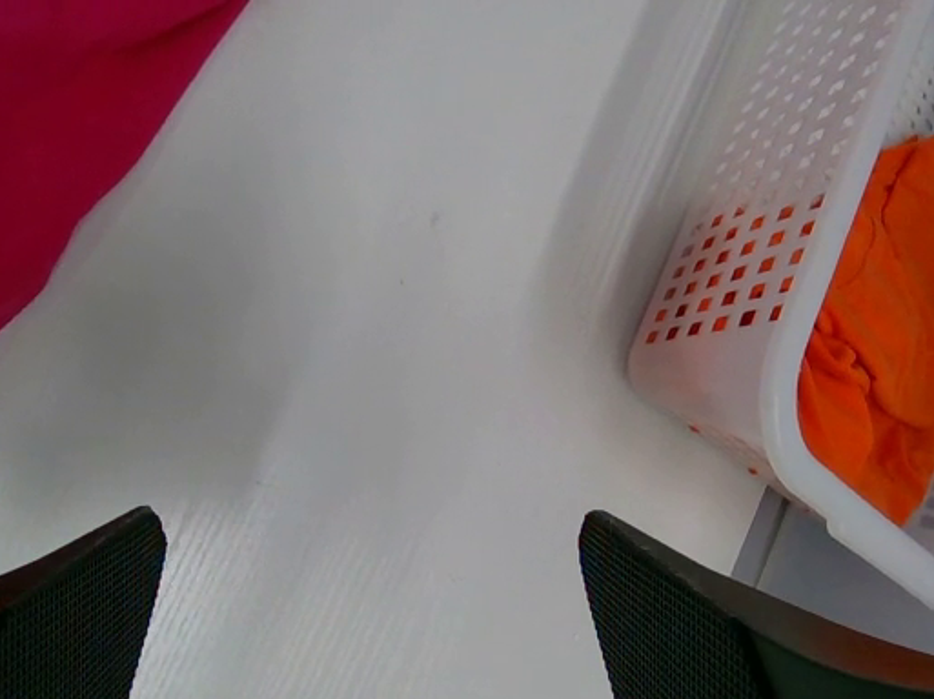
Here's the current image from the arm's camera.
**Question:** gap between jaw tips and the white plastic lattice basket seen at (840, 77)? Answer in a sentence.
**Answer:** I'd put it at 0.235m.

